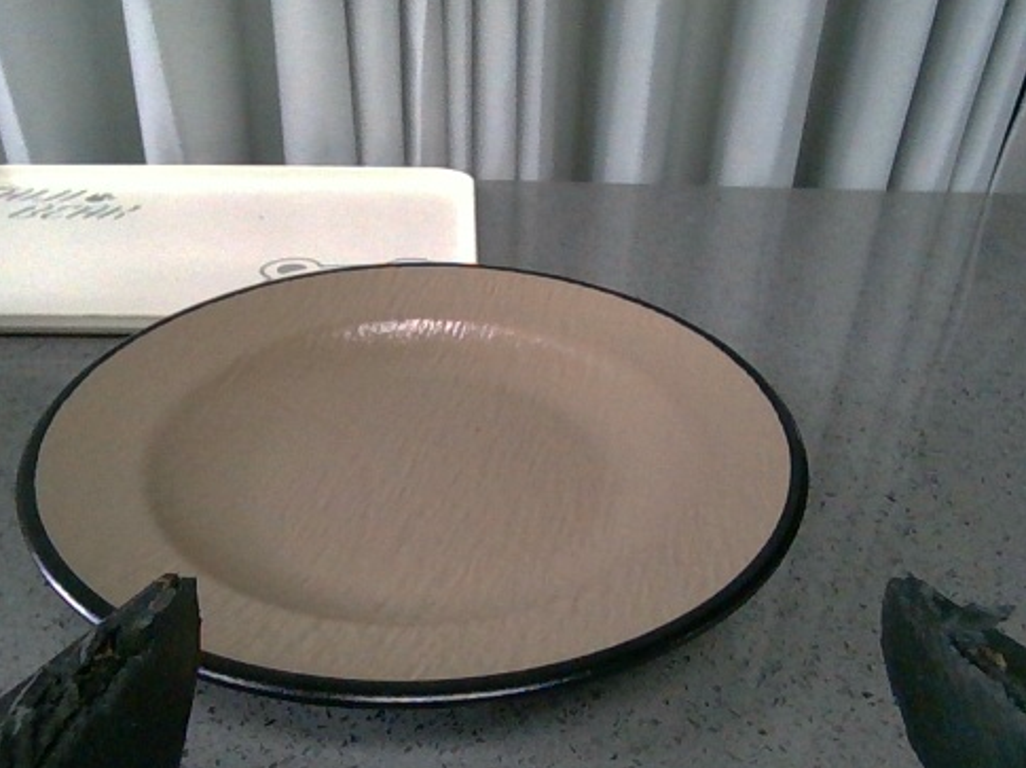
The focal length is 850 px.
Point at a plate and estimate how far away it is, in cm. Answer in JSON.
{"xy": [432, 481], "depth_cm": 27.8}
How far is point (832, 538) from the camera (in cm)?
27.8
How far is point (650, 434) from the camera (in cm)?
27.2
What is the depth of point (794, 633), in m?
0.24
